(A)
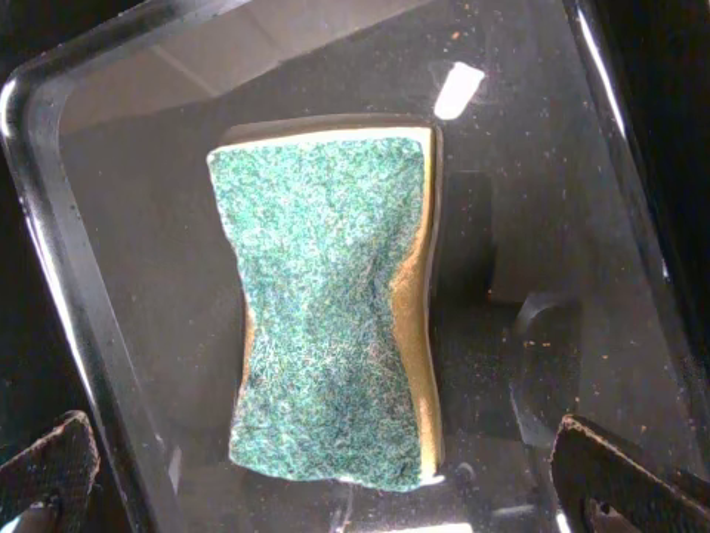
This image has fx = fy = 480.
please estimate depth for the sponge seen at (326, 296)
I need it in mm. 120 millimetres
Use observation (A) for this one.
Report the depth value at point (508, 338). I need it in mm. 137 millimetres
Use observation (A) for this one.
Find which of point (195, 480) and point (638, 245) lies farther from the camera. point (195, 480)
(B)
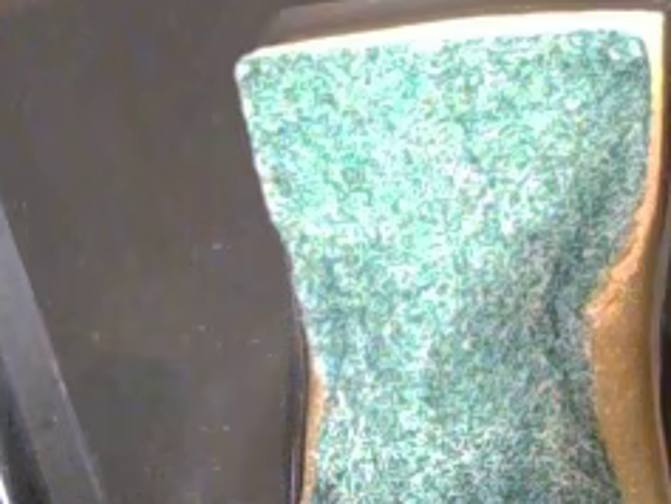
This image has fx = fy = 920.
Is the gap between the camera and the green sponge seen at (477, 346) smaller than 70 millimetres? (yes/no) no
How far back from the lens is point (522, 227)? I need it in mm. 115 millimetres
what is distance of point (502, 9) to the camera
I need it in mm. 136 millimetres
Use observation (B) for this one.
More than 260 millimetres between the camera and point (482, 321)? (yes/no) no
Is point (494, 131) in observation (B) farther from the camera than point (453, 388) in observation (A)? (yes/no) no
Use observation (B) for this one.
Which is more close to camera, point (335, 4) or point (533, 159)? point (533, 159)
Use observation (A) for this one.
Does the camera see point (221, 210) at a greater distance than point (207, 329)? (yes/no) no
